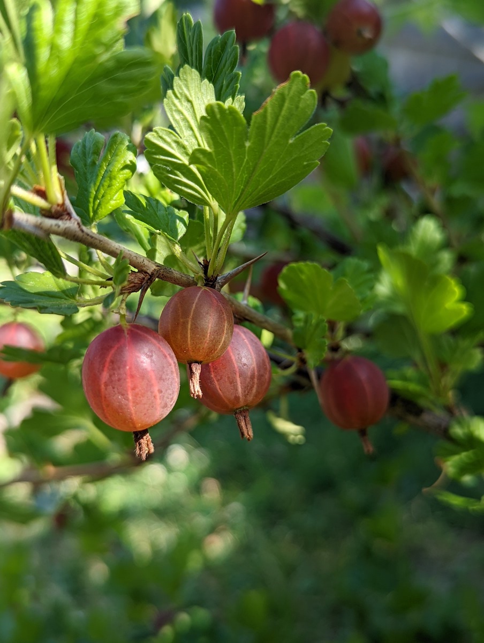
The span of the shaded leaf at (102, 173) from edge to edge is 12 millimetres.
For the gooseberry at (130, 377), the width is 18 millimetres.
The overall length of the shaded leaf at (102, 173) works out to 18 millimetres.
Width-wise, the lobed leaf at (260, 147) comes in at 24 millimetres.
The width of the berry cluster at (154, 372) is 35 millimetres.
